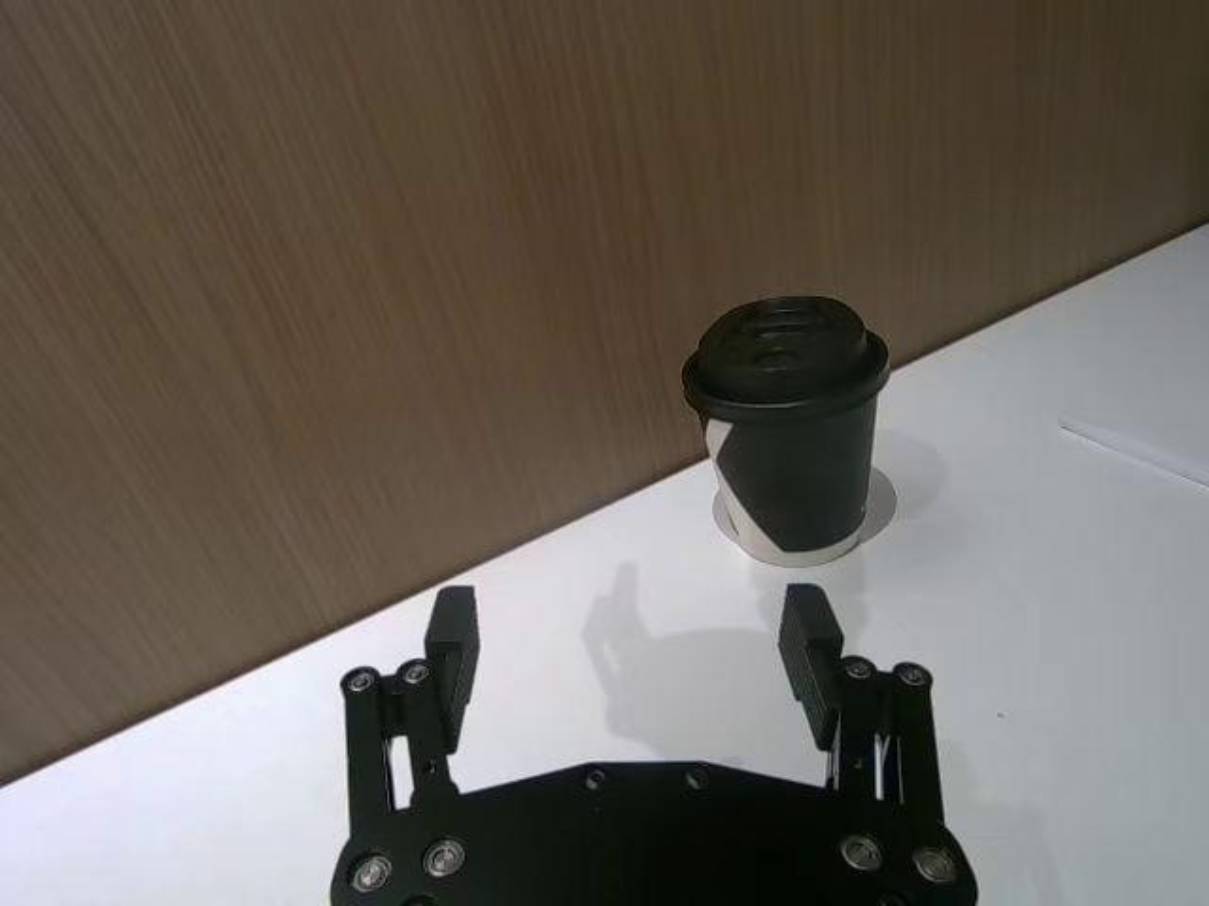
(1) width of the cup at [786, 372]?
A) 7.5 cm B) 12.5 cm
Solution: A
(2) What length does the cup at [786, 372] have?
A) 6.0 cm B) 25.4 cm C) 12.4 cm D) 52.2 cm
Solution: C
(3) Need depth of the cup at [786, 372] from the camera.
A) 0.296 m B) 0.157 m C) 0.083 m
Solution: A
